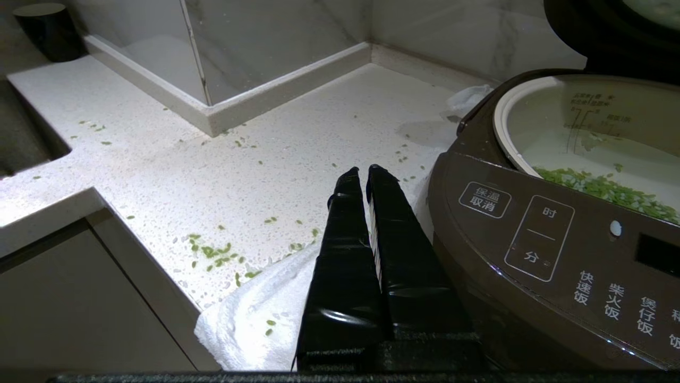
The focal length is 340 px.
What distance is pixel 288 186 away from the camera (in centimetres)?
46.9

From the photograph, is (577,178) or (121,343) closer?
(577,178)

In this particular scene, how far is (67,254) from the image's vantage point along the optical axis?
0.489 meters

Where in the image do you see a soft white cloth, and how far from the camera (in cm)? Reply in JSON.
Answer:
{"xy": [255, 318], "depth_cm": 32.4}

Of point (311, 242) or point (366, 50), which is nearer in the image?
point (311, 242)

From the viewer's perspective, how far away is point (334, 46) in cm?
68.8

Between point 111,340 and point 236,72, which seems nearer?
point 236,72

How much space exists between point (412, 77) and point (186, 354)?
2.632 ft

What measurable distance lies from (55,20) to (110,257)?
50.9cm

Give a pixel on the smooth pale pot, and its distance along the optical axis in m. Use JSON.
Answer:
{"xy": [585, 127], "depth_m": 0.373}

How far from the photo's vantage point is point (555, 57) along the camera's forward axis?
21.81 inches

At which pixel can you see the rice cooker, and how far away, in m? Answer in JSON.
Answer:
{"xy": [532, 240], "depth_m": 0.155}

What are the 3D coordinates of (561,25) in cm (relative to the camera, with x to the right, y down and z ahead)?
(21.8, -16.7, 34.1)

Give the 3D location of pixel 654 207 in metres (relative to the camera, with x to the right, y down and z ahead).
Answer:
(0.288, 0.014, 0.316)

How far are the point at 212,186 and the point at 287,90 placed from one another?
9.84 inches

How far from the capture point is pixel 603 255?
14.6cm

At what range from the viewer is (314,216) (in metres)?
0.429

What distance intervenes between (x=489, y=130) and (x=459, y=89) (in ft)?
1.391

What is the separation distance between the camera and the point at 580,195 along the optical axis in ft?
0.557

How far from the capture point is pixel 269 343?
307mm
